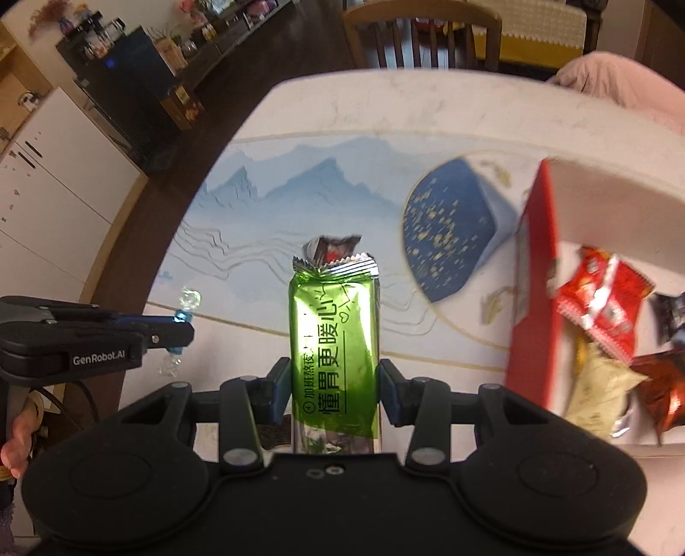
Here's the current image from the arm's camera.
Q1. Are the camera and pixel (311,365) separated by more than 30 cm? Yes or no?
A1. no

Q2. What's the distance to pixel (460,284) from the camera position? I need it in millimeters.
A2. 292

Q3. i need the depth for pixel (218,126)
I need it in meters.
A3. 1.815

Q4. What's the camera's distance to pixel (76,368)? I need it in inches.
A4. 4.2

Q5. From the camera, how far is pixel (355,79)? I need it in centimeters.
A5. 46.8

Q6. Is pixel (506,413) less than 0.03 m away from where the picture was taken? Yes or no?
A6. no

